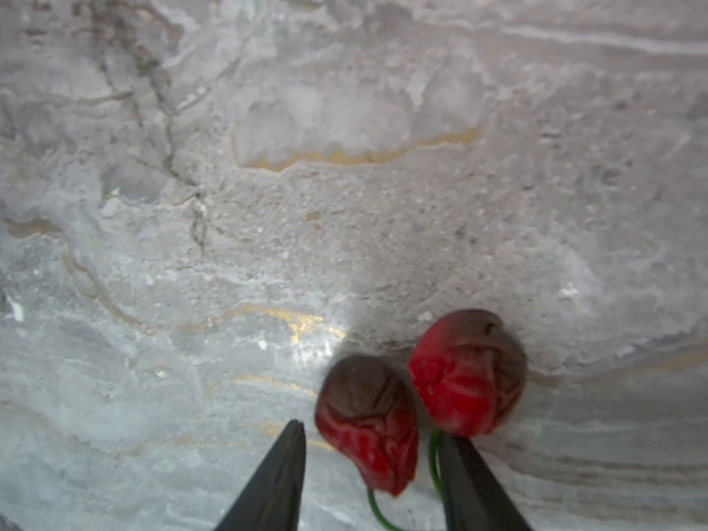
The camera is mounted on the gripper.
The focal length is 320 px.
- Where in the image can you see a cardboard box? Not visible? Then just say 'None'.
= None
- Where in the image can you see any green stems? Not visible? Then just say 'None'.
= (432,458)
